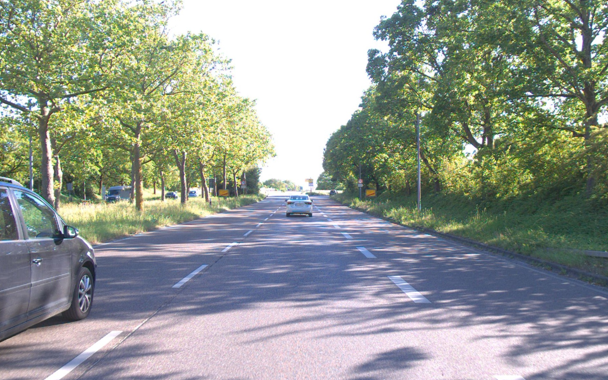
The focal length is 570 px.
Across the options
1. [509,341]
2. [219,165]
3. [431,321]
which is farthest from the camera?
[219,165]

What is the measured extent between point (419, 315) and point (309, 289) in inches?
96.7

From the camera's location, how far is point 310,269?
12170mm

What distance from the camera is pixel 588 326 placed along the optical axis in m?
7.00

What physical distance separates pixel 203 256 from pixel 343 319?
326 inches

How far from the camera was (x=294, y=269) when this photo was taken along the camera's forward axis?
1216cm

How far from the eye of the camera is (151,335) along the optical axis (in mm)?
6454

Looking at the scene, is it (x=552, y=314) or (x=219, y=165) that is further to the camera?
(x=219, y=165)

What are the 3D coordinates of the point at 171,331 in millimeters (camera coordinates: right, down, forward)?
(-1543, 1573, 6624)

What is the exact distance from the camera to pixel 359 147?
169 feet

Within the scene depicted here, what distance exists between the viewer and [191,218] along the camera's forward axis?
32508mm

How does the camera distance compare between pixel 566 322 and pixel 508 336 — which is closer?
pixel 508 336

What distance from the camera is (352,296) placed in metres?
9.11

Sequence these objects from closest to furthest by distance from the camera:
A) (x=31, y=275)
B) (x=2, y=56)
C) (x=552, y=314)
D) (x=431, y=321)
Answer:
(x=31, y=275)
(x=431, y=321)
(x=552, y=314)
(x=2, y=56)

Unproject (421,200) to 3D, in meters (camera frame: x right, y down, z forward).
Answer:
(9.24, 0.79, 44.23)

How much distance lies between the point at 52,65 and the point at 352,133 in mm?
44939

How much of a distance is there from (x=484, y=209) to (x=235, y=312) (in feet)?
74.2

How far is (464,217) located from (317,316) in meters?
23.9

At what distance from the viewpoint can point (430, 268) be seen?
12718 mm

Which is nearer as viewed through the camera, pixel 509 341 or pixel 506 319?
pixel 509 341

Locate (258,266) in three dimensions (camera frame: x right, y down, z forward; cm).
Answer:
(-104, 164, 1283)

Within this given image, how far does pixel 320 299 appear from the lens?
8.72 metres

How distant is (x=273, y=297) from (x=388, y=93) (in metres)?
23.7
